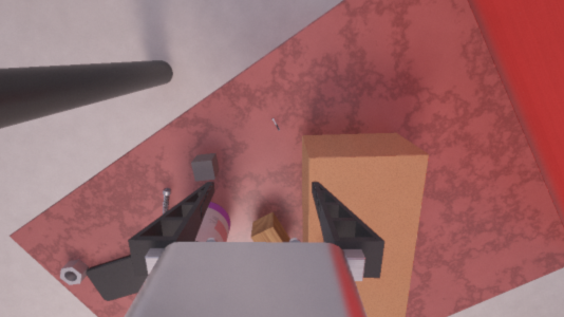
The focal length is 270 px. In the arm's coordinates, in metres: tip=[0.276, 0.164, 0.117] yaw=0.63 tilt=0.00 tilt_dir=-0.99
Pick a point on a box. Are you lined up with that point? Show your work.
Box: at (377, 198)
Going straight down, the gripper lands at: (269, 122)
Offset right in the picture ≈ 0.120 m
Offset up in the picture ≈ -0.068 m
Picture right, in the arm's axes = (cos(yaw), sin(yaw)) = (cos(0.63), sin(0.63)) = (0.808, 0.589)
Picture up, in the arm's axes = (-sin(yaw), cos(yaw)) = (-0.589, 0.808)
Move = offset right × picture right + offset up × picture up = 0.120 × (0.808, 0.589) + (-0.068) × (-0.589, 0.808) = (0.137, 0.016) m
Goal = tip + move = (0.276, 0.164) + (0.137, 0.016) = (0.413, 0.180) m
Length of the move = √(0.137² + 0.016²) = 0.138 m
Lined up (within 0.02 m)? 0.138 ≥ 0.02, so no
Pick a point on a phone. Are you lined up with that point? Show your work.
Phone: at (115, 278)
Going straight down, the gripper lands at: (269, 122)
Offset right in the picture ≈ -0.254 m
Offset up in the picture ≈ -0.254 m
Picture right, in the arm's axes = (cos(yaw), sin(yaw)) = (cos(0.63), sin(0.63)) = (0.808, 0.589)
Picture up, in the arm's axes = (-sin(yaw), cos(yaw)) = (-0.589, 0.808)
Move = offset right × picture right + offset up × picture up = -0.254 × (0.808, 0.589) + (-0.254) × (-0.589, 0.808) = (-0.056, -0.355) m
Goal = tip + move = (0.276, 0.164) + (-0.056, -0.355) = (0.220, -0.191) m
Length of the move = √((-0.056)² + (-0.355)²) = 0.359 m
Lined up (within 0.02 m)? 0.359 ≥ 0.02, so no
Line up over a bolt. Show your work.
Bolt: at (166, 199)
Going straight down, the gripper lands at: (269, 122)
Offset right in the picture ≈ -0.151 m
Offset up in the picture ≈ -0.110 m
Picture right, in the arm's axes = (cos(yaw), sin(yaw)) = (cos(0.63), sin(0.63)) = (0.808, 0.589)
Picture up, in the arm's axes = (-sin(yaw), cos(yaw)) = (-0.589, 0.808)
Move = offset right × picture right + offset up × picture up = -0.151 × (0.808, 0.589) + (-0.110) × (-0.589, 0.808) = (-0.057, -0.178) m
Goal = tip + move = (0.276, 0.164) + (-0.057, -0.178) = (0.219, -0.014) m
Length of the move = √((-0.057)² + (-0.178)²) = 0.187 m
Lined up to begin with (within 0.02 m)? 0.187 ≥ 0.02, so no
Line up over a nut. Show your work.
Nut: at (71, 274)
Going straight down, the gripper lands at: (269, 122)
Offset right in the picture ≈ -0.325 m
Offset up in the picture ≈ -0.248 m
Picture right, in the arm's axes = (cos(yaw), sin(yaw)) = (cos(0.63), sin(0.63)) = (0.808, 0.589)
Picture up, in the arm's axes = (-sin(yaw), cos(yaw)) = (-0.589, 0.808)
Move = offset right × picture right + offset up × picture up = -0.325 × (0.808, 0.589) + (-0.248) × (-0.589, 0.808) = (-0.117, -0.392) m
Goal = tip + move = (0.276, 0.164) + (-0.117, -0.392) = (0.159, -0.228) m
Length of the move = √((-0.117)² + (-0.392)²) = 0.409 m
Lined up to begin with (within 0.02 m)? 0.409 ≥ 0.02, so no
